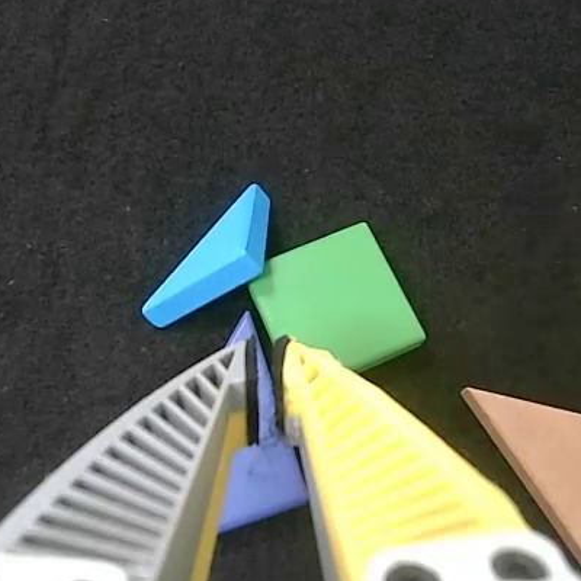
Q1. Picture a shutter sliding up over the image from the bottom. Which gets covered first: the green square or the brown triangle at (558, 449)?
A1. the brown triangle

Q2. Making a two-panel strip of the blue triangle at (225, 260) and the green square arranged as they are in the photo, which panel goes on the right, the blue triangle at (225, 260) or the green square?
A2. the green square

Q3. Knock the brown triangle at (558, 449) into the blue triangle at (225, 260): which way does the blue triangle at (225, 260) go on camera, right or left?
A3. left

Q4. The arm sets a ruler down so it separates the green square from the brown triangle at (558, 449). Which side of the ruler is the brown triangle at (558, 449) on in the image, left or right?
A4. right

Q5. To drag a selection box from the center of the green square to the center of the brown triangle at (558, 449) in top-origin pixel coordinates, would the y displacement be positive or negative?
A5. positive

